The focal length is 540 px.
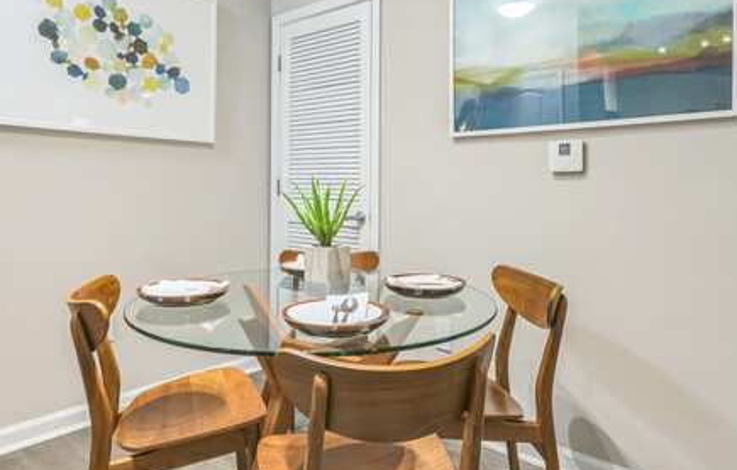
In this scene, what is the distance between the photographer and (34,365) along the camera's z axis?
249 cm

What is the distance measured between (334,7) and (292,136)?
2.59 feet

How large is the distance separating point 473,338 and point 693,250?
109 centimetres

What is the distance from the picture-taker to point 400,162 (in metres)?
2.65

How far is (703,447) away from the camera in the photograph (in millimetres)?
1823

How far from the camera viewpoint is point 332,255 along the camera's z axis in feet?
6.06

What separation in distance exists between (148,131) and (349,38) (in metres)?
1.15

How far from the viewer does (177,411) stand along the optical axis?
1.67 metres

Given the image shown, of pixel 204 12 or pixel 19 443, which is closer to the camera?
pixel 19 443

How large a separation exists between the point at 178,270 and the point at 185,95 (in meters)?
0.93

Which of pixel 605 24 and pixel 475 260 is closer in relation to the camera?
pixel 605 24

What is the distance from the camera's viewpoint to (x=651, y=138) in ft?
6.06

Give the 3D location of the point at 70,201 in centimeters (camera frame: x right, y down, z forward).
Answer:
(-137, -16, 252)

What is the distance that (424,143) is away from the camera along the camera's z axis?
8.35 feet

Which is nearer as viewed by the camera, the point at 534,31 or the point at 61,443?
the point at 534,31

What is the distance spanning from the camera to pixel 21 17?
7.43ft

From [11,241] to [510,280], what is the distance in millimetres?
2080

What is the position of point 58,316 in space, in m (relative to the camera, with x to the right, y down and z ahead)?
(-1.41, 0.36, 2.53)

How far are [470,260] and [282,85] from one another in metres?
1.63

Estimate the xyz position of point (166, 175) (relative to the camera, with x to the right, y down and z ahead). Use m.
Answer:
(-1.06, -0.32, 2.86)

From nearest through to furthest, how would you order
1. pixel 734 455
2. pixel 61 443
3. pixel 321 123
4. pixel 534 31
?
pixel 734 455 < pixel 534 31 < pixel 61 443 < pixel 321 123

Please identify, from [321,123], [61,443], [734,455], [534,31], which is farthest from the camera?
[321,123]

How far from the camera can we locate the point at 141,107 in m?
2.70
